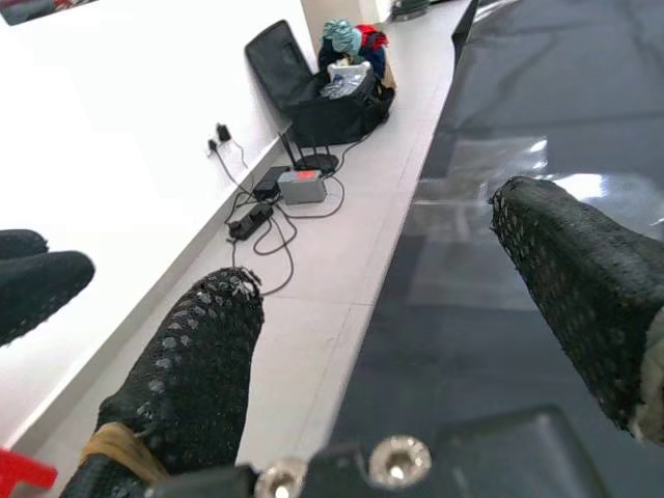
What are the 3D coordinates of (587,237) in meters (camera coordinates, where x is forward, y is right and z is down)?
(0.071, 0.043, -0.001)

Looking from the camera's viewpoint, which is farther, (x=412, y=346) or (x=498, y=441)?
(x=412, y=346)

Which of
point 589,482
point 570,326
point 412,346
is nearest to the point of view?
point 589,482

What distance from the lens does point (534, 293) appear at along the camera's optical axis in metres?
0.087

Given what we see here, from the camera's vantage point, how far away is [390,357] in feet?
0.965

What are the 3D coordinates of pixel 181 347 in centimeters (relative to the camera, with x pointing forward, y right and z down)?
(7.3, -2.6, 1.8)

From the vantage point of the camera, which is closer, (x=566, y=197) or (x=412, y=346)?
(x=566, y=197)

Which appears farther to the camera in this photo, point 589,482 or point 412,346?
point 412,346

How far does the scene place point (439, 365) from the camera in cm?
28.1

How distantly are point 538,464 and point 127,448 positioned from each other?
0.058 metres

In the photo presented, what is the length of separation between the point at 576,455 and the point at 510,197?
0.060 metres

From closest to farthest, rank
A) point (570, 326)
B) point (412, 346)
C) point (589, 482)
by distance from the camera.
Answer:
point (589, 482) < point (570, 326) < point (412, 346)

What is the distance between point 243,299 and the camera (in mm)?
95

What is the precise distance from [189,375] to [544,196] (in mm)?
77

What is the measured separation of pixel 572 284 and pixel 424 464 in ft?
0.139

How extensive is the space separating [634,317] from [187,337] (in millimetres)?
71

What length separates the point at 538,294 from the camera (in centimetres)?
8.5

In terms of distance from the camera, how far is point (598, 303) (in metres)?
0.065

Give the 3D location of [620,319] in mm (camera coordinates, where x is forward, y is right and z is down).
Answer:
(61, 42, 11)

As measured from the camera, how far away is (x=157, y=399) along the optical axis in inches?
2.60

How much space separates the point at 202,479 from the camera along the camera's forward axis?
56 millimetres

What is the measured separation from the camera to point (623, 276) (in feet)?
0.206

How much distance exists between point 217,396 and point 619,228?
0.256ft
